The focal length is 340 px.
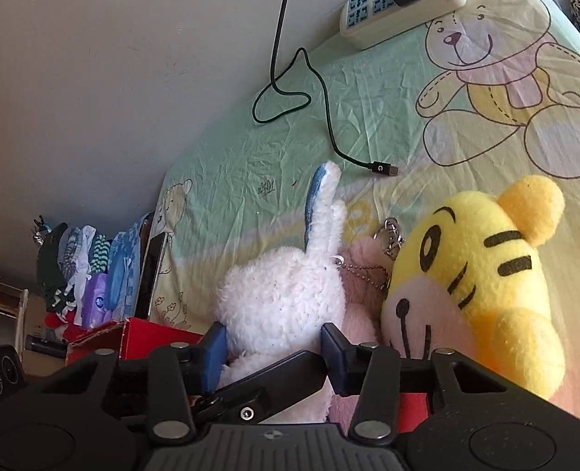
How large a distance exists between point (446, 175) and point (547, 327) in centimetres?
17.4

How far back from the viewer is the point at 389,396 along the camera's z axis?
0.220 ft

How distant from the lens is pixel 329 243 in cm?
15.3

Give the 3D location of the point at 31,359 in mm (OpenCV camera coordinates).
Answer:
(-1093, 522, 1080)

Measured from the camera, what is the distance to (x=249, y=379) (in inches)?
4.20

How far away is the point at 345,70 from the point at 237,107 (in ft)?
0.84

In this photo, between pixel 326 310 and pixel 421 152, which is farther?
pixel 421 152

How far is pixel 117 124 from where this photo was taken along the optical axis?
62.0 cm

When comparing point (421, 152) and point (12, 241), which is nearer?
point (421, 152)

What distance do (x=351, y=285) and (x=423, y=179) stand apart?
0.12 meters

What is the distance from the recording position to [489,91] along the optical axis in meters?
0.23

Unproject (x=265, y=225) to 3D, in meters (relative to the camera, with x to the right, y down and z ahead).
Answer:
(-0.028, -0.012, 0.400)

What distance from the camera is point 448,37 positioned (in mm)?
282

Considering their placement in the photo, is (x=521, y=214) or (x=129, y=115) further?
(x=129, y=115)

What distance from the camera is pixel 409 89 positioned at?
0.996 ft

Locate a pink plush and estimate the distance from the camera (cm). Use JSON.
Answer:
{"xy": [360, 296], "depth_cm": 20.1}

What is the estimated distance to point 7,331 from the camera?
2871 millimetres

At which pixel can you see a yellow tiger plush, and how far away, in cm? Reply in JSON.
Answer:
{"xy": [482, 278], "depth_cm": 11.9}

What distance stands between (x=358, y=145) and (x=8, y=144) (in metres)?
0.85
